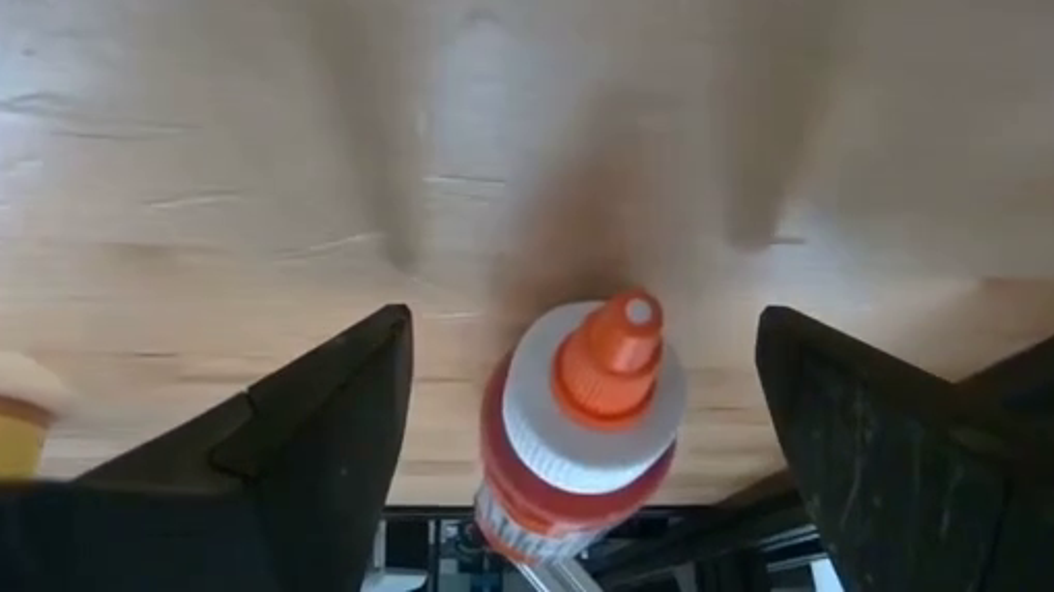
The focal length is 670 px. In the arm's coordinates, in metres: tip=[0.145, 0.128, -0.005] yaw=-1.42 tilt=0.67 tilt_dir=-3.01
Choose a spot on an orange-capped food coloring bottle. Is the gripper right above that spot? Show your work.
Orange-capped food coloring bottle: at (587, 386)
Going straight down, the gripper lands at: (603, 333)
Gap right in the image ≈ -0.004 m
Gap up in the image ≈ 0.010 m (measured in the arm's xy plane; from this camera angle, the point appears below the landing spot)
Image right, in the arm's axes = (cos(yaw), sin(yaw)) = (cos(-1.42), sin(-1.42)) = (0.150, -0.989)
Image up, in the arm's axes = (-sin(yaw), cos(yaw)) = (0.989, 0.150)
Move = gap right · image right + gap up · image up = -0.004 · (0.150, -0.989) + 0.010 · (0.989, 0.150) = (0.009, 0.005) m
New position = tip + move = (0.145, 0.128) + (0.009, 0.005) = (0.154, 0.133) m
Distance to move = √(0.009² + 0.005²) = 0.010 m
Lined up (within 0.02 m)? 0.010 < 0.02, so yes
